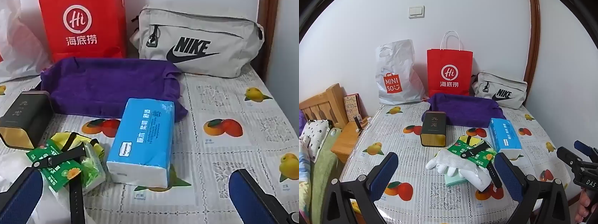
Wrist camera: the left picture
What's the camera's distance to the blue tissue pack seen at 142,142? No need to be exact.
I'd say 33 centimetres.
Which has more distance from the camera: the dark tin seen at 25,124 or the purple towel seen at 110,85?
The more distant is the purple towel.
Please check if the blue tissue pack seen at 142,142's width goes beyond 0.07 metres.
Yes
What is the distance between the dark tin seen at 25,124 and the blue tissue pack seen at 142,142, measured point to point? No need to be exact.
Best guess: 22 centimetres.
